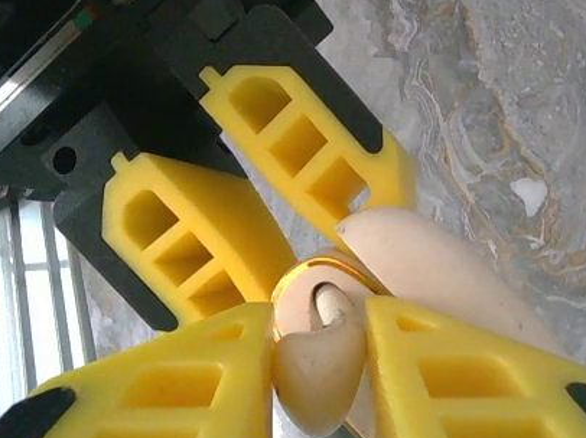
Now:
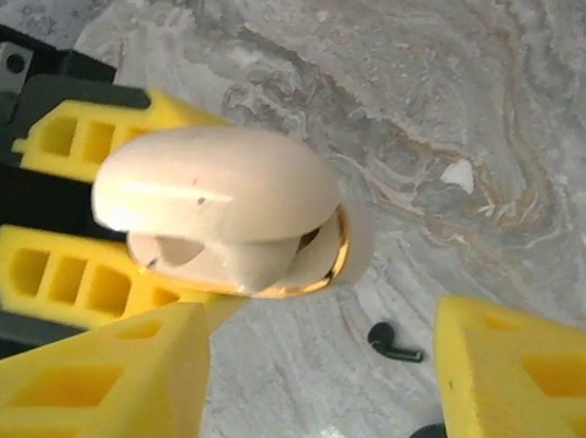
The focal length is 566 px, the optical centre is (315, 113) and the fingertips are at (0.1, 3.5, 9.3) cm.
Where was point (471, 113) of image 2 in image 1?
[579, 146]
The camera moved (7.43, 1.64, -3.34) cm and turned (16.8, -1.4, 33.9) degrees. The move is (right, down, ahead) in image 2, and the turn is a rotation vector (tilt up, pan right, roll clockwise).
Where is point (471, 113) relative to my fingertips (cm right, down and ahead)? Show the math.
In image 1: (579, 146)
Lens distortion: small
Without the rotation = (579, 146) rotated by (-16.8, 1.4, -33.9) degrees = (622, 144)
Parallax in x = 622 - 471 = 151 px
Pixels from centre = 622 - 315 = 307 px
Depth = (focal length * move right - pixels from centre * move ahead) / parallax = (566 * 7.43 - 307 * (-3.34)) / 151 = (4205.38 - (-1025.38)) / 151 = 5230.76 / 151 = 34.6 cm
Right of the camera = (x - centre x) * depth / focal length = (471 - 315) * 34.6 / 566 = 9.5 cm
Down from the camera = (y - centre y) * depth / focal length = (113 - 113) * 34.6 / 566 = 0.0 cm
Offset = (right, down, depth) - fingertips = (9.5, 0.0, 34.6) - (0.1, 3.5, 9.3) = (9.4, -3.5, 25.3) cm
Between the fingers? no
